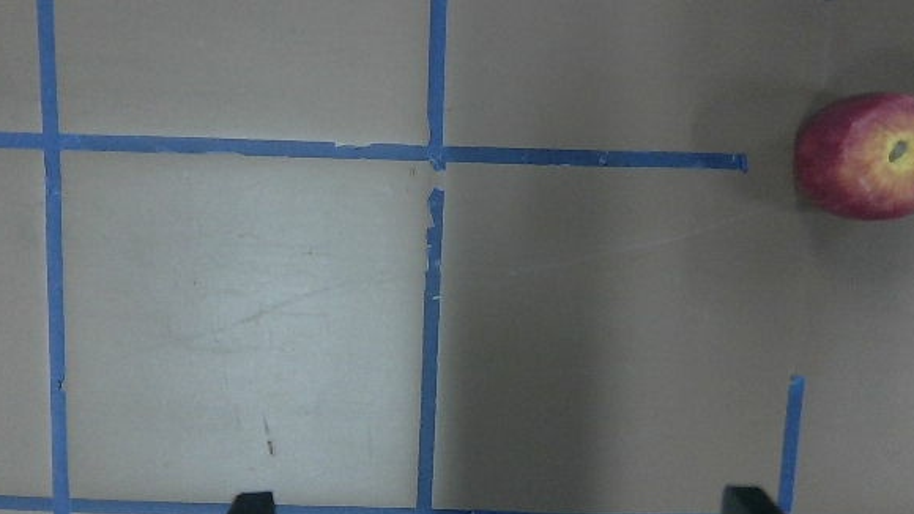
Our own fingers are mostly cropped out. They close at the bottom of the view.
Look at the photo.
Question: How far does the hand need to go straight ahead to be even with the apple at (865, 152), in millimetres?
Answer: 248 millimetres from the fingertips.

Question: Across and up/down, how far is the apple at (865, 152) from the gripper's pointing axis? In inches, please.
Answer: You'd move 8.6 inches right and 3.1 inches up.

